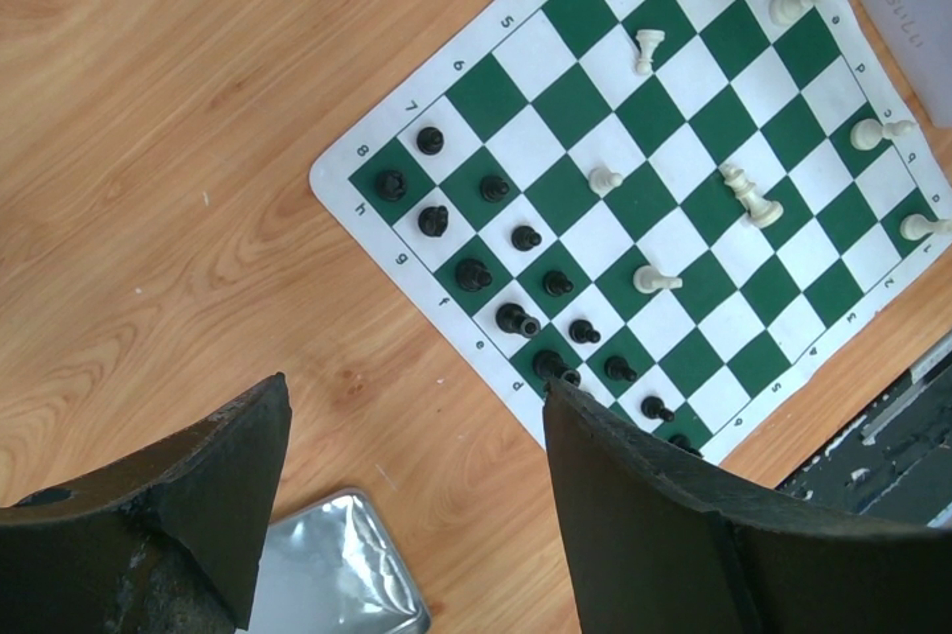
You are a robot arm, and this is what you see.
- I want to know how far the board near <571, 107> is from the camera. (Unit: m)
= 0.343
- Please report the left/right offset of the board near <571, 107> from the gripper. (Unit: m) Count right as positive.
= 0.091
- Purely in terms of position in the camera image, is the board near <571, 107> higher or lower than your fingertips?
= higher
